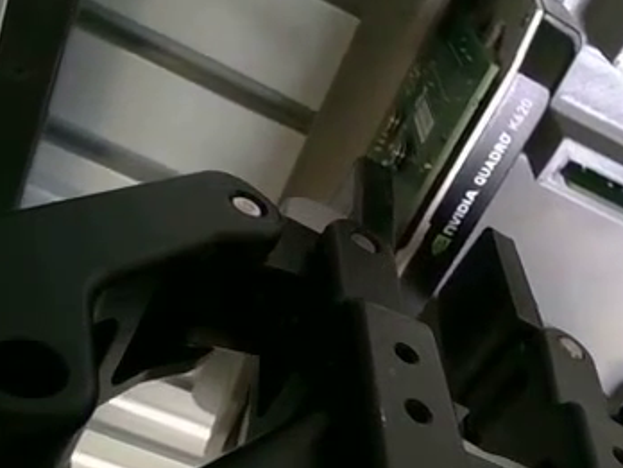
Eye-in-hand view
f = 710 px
The spot at x=620, y=228 or the spot at x=253, y=459, which one's closer?
[A] the spot at x=253, y=459
[B] the spot at x=620, y=228
Answer: [A] the spot at x=253, y=459
How far back is the spot at x=179, y=15 relative to the spot at x=520, y=269, as seen by the camera?
[A] 60 mm
[B] 89 mm
Answer: [A] 60 mm
Quick one: depth of the spot at x=226, y=183?
[A] 75 mm
[B] 189 mm
[C] 119 mm
[D] 47 mm
Answer: [C] 119 mm
does the spot at x=210, y=407 exceed 200 mm in distance from the camera
[A] No
[B] Yes
Answer: [B] Yes
I'd like the distance from the camera to the spot at x=221, y=235.
[A] 29 mm
[B] 55 mm
[C] 104 mm
[D] 195 mm
Answer: [C] 104 mm
